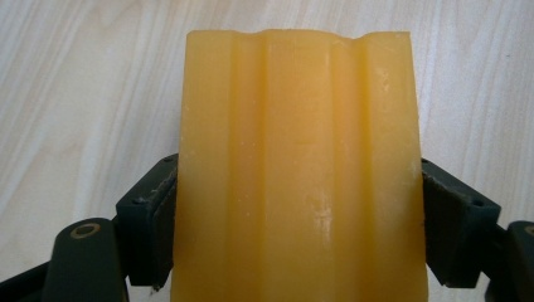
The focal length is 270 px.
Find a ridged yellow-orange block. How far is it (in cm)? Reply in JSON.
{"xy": [301, 230], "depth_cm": 7.2}
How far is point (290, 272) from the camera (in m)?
0.071
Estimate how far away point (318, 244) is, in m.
0.071
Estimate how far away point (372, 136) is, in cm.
7.6
